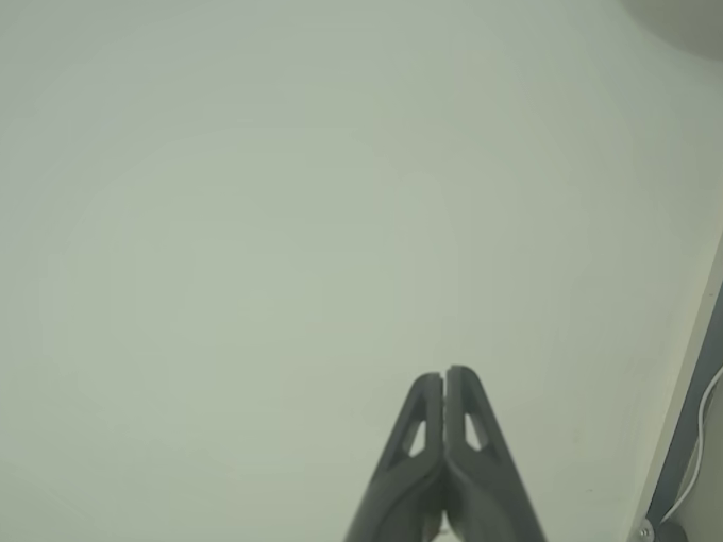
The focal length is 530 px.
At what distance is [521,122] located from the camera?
0.62m

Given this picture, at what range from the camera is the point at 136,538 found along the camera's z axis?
883 millimetres

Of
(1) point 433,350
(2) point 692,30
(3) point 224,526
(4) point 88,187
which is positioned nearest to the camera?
(2) point 692,30

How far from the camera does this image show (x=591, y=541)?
2.987 ft

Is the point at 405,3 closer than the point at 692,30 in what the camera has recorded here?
No

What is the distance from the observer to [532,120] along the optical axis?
0.62 m

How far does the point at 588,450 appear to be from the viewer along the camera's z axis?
819 millimetres

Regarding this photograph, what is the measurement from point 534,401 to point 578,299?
18.3 cm

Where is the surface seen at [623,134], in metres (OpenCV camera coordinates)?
(0.321, -0.171, 0.627)

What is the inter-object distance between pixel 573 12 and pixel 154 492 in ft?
2.92

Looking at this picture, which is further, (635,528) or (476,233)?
(635,528)

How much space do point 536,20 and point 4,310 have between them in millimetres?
733

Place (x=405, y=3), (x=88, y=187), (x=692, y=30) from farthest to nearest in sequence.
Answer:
(x=88, y=187) > (x=405, y=3) > (x=692, y=30)

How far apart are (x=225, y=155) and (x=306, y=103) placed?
111 millimetres

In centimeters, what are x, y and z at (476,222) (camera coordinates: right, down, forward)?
(14.7, -6.4, 67.1)

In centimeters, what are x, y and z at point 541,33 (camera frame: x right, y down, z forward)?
(19.9, -26.4, 58.8)

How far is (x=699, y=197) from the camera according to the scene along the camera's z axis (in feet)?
2.14

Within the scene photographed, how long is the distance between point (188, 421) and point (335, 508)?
28.4 cm

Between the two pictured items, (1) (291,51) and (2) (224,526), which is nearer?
(1) (291,51)

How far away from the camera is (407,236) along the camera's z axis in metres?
0.68

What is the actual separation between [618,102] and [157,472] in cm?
83.7

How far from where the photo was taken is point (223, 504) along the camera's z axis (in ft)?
2.81

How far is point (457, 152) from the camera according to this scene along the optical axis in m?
0.64
